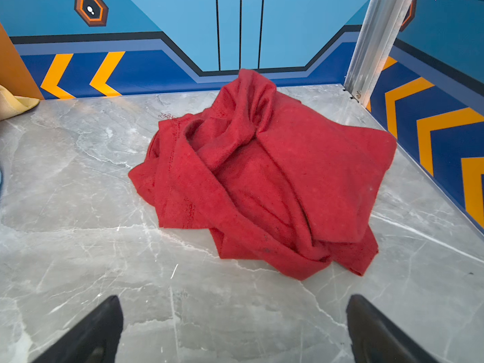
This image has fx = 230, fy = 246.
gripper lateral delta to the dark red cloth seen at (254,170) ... 1.9 centimetres right
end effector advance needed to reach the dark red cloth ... 11.3 centimetres
